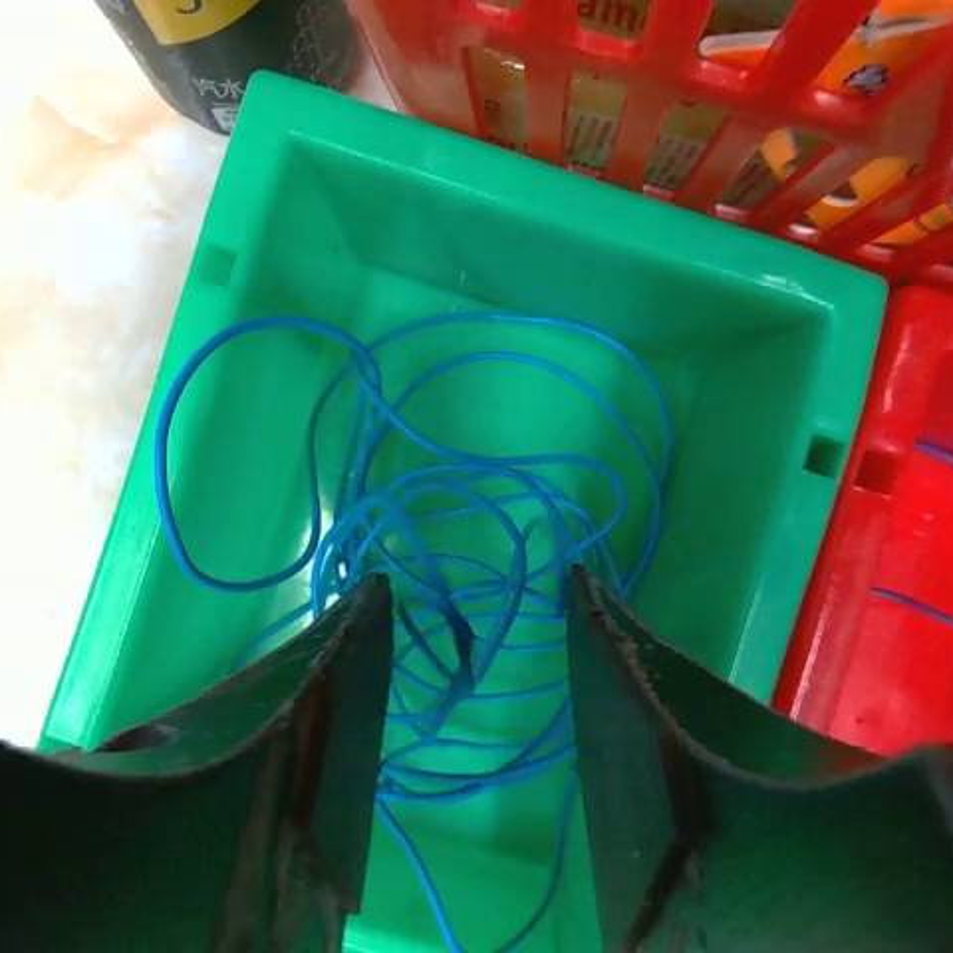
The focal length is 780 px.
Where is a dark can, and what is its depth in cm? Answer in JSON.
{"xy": [197, 48], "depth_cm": 16.3}
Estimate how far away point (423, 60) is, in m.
0.112
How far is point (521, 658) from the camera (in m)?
0.211
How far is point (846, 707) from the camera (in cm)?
21.4
